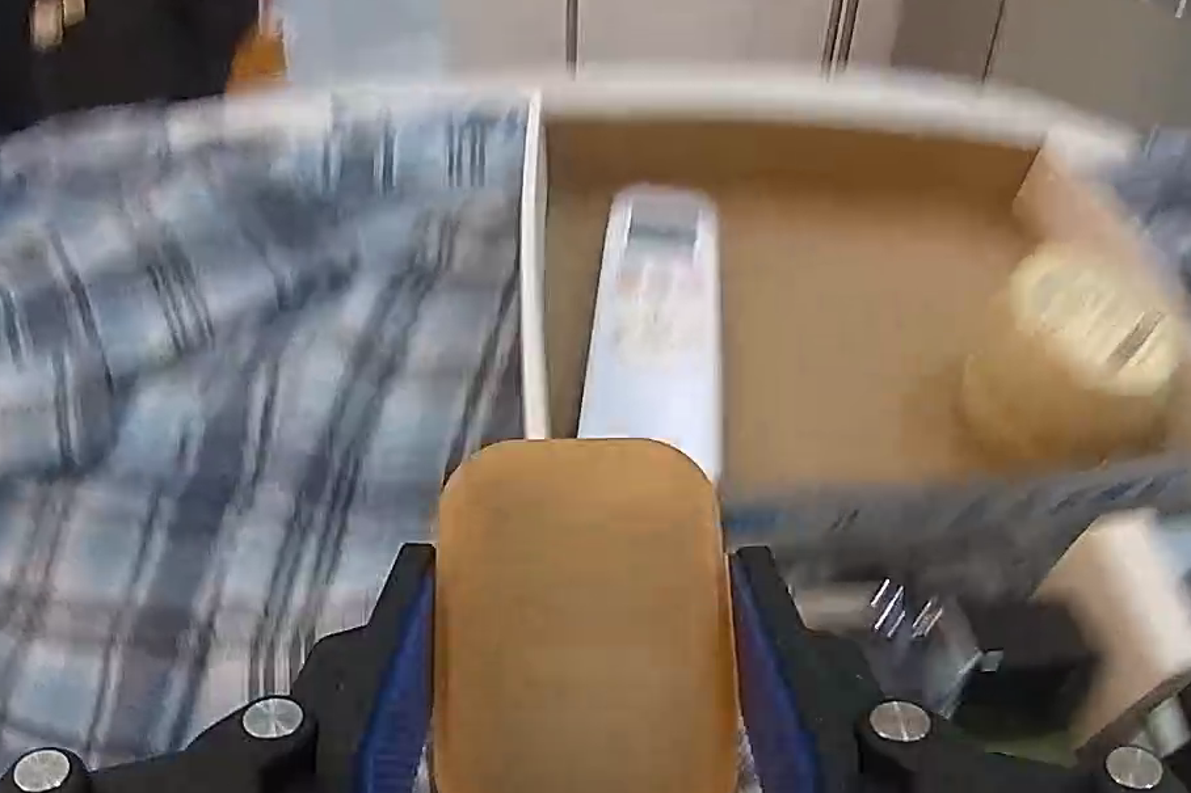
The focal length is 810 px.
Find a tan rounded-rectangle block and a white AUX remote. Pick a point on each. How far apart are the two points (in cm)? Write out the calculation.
Tan rounded-rectangle block: pixel (583, 594), depth ≈ 10.8 cm
White AUX remote: pixel (655, 304), depth ≈ 26.4 cm
Difference in the image plane ≈ 5.5 cm
Depth difference = 26.4 - 10.8 = 15.6 cm
Total distance = √(difference in the image plane² + depth difference²) = √(5.5² + 15.6²) = 16.5 cm
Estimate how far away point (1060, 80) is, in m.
1.065
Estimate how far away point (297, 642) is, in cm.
18.0
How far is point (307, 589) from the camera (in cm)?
19.6
